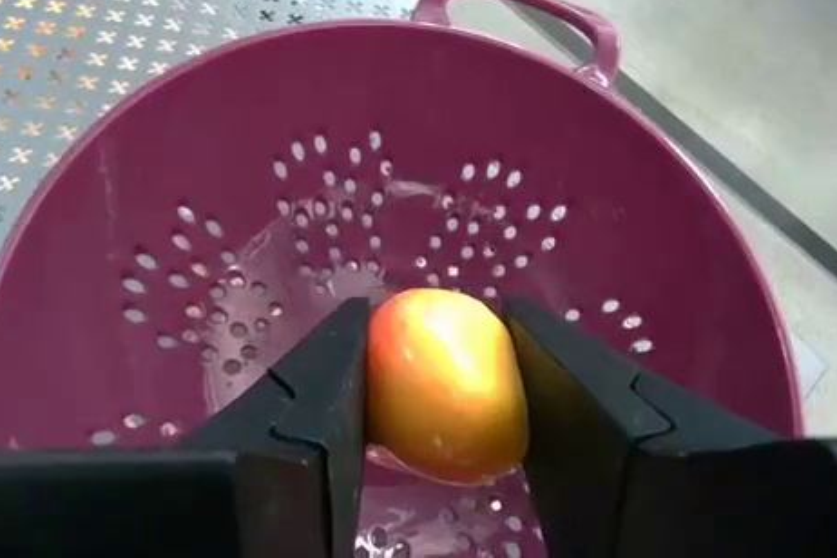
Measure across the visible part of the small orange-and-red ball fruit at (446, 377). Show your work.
Physical size ≈ 2.8 cm
Endpoints: (446, 290), (446, 481)
Size in the image = 481 - 290 = 191 px
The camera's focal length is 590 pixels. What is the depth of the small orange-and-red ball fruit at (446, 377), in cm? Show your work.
Distance from the camera = focal length × physical size / size in the image = 590 × 2.8 / 191 = 8.6 cm
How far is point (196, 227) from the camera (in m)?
0.146
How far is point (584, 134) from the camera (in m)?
0.143
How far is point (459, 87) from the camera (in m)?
0.149
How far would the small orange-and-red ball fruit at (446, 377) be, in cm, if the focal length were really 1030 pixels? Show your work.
Distance from the camera = focal length × physical size / size in the image = 1030 × 2.8 / 191 = 15.1 cm
